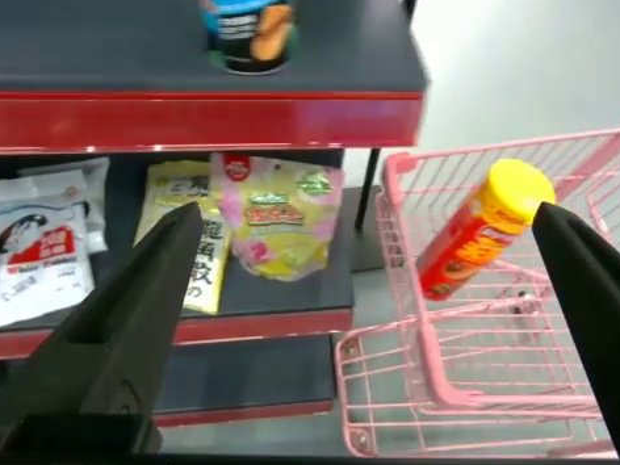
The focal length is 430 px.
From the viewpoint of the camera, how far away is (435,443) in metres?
1.012

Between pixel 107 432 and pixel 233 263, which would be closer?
pixel 107 432

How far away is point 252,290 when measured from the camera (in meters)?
0.658

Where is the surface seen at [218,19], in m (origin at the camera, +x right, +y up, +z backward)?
(-0.053, 0.125, -0.256)

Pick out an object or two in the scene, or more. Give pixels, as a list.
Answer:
- cart (547,143)

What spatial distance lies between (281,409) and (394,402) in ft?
0.895

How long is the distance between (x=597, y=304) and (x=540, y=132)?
75.10 inches

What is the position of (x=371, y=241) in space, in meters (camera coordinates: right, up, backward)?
(0.184, -0.028, -1.295)

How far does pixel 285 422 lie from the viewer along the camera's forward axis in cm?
104.4

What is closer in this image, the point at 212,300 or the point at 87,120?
the point at 87,120

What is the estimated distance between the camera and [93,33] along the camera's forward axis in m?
0.307

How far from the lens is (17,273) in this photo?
0.625 meters

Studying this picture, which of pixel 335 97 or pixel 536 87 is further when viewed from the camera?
pixel 536 87

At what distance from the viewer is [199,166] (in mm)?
761

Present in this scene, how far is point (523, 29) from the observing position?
2078mm

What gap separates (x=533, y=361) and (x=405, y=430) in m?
0.422

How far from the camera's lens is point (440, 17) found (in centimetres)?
207.9

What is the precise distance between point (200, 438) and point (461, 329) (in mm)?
721
